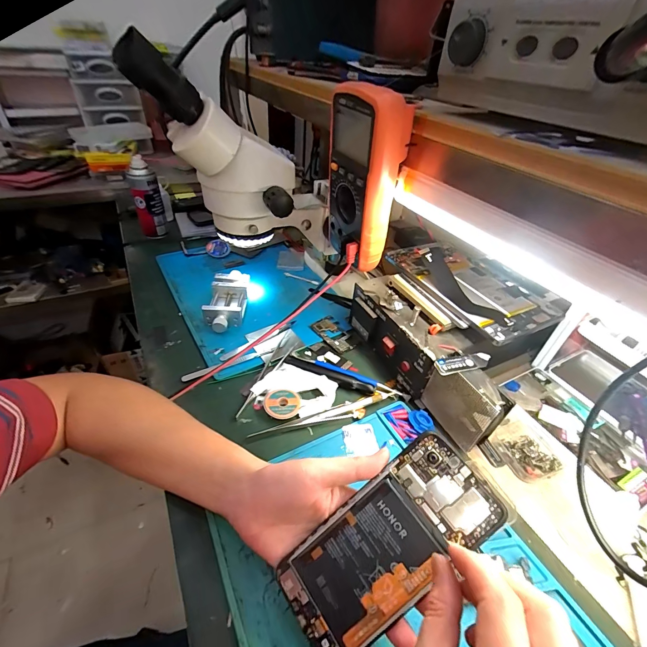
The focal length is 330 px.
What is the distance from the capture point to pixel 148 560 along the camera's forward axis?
2.901 feet

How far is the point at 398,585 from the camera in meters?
0.224

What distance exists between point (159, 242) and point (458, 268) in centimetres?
58.7

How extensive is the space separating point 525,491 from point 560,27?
15.48 inches

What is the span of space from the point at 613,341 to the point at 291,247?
1.824 ft

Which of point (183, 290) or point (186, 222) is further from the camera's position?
point (186, 222)

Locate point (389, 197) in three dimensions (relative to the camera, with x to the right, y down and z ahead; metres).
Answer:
(0.070, -0.134, 0.346)

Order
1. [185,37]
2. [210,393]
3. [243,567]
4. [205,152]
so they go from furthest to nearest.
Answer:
1. [185,37]
2. [210,393]
3. [205,152]
4. [243,567]

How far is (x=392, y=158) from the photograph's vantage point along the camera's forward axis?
0.318 m

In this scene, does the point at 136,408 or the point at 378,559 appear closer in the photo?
the point at 378,559

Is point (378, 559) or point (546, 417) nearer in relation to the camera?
point (378, 559)

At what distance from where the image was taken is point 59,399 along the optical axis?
319 millimetres

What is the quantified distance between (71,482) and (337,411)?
3.494 feet

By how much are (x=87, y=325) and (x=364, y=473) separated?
1.561 m

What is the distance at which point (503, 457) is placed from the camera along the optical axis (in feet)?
1.229

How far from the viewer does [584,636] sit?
0.258 m

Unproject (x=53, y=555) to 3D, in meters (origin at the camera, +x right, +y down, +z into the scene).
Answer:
(-0.725, 0.623, 0.880)

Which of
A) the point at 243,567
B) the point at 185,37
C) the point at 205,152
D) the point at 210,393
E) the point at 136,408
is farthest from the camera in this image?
the point at 185,37

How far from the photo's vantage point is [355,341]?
0.506 m

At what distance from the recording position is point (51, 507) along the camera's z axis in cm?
95.0

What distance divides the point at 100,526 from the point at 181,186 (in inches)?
38.98

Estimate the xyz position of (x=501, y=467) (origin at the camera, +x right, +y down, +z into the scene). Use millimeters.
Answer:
(198, 160, 364)

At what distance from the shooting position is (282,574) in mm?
247
